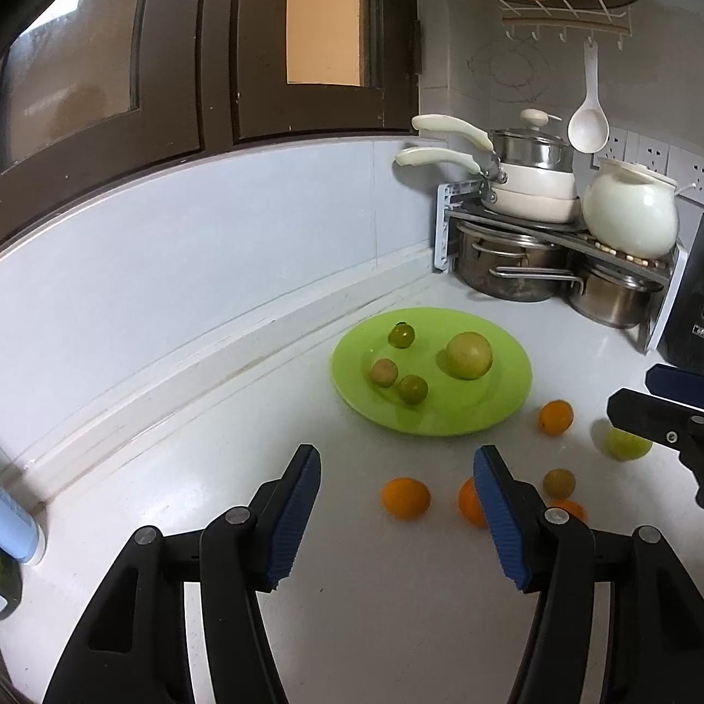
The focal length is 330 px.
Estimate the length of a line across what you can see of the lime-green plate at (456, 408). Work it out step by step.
Real size ~ 21.7 cm
Opposite edges: (332, 371), (531, 371)
Size in the image = 531 - 332 = 199 px
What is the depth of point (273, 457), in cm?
28.4
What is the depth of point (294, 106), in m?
0.34
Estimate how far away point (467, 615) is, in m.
0.17
